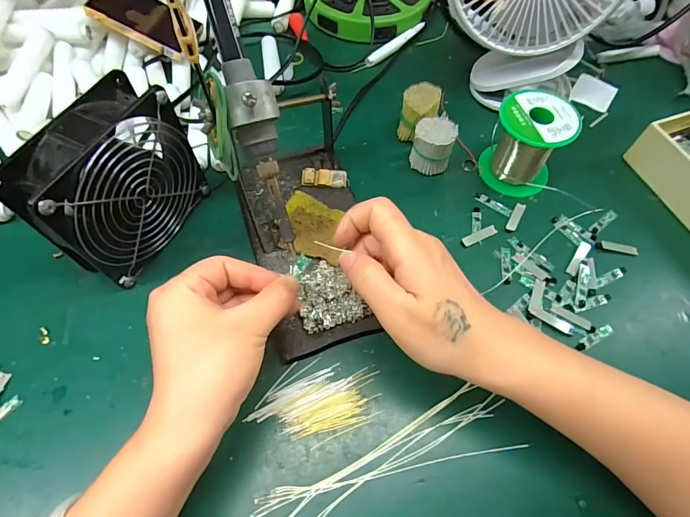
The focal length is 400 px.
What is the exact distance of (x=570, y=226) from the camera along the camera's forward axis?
0.36 meters

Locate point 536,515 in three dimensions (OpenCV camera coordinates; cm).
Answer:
(12.5, 16.8, 25.9)

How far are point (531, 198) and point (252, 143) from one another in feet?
0.91

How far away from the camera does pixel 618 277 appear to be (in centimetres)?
34.0

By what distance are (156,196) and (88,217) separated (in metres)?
0.06

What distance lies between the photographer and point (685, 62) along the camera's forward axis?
0.46 meters

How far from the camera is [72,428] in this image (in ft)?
0.94

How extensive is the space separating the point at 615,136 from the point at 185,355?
46.8 centimetres

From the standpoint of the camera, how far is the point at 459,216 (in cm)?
37.2

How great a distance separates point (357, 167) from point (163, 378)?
269 mm

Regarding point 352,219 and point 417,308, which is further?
point 352,219

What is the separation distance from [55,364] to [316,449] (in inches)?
8.19

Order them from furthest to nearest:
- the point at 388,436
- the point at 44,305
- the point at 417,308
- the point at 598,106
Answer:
the point at 598,106
the point at 44,305
the point at 388,436
the point at 417,308

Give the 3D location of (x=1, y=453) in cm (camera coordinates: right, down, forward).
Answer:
(-22.9, 13.1, 27.6)

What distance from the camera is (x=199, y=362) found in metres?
0.21

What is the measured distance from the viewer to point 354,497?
0.867 feet

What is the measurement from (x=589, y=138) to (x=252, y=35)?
1.337ft

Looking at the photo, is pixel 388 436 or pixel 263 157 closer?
pixel 263 157

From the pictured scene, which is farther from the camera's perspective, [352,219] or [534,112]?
[534,112]

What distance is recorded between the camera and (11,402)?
29.5 centimetres

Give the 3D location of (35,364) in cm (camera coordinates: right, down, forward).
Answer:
(-23.2, 8.0, 30.9)

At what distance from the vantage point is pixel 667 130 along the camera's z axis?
1.229 feet

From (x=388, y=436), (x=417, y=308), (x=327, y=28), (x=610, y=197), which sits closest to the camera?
(x=417, y=308)
